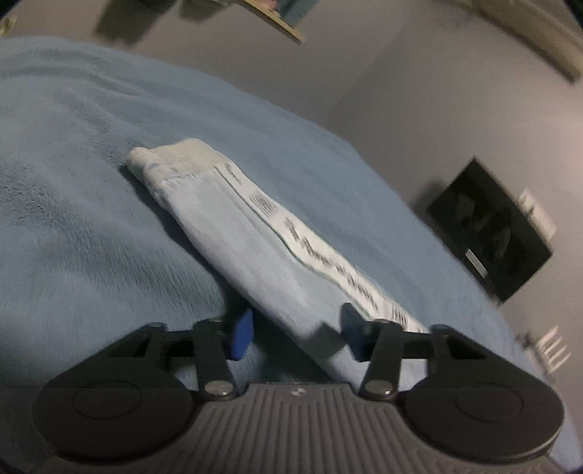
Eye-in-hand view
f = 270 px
1. how far apart point (432, 178) and point (414, 80)
[m] A rough figure will do. Digits only.
0.8
2. Range to point (510, 273)? [m] A rough figure will do. Digits only.
1.3
3. Estimate the distance from the camera to point (432, 178). [m] A rough figure will do. Digits only.
1.7
4. What depth does the camera see point (414, 80) at? [m] A rough figure will do. Digits only.
1.6
5. what is distance between point (510, 273) and point (178, 398)
[m] A rough figure will do. Digits only.
1.9
6. Give the 3D distance separating point (460, 41) and point (190, 316). [m] A rough figure will do. Digits only.
2.4
